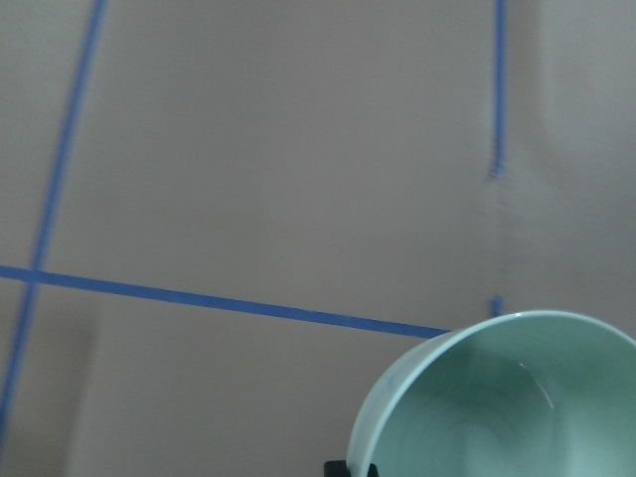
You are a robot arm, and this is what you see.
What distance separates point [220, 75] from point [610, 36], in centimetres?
About 40.7 cm.
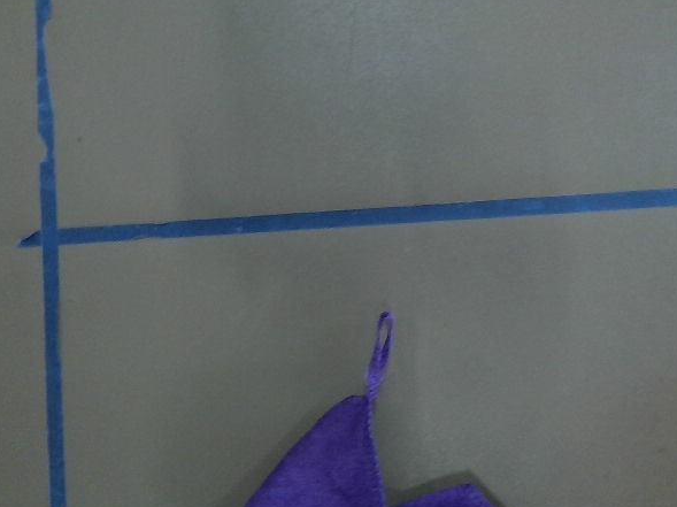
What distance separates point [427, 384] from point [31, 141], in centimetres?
About 27.3 cm.
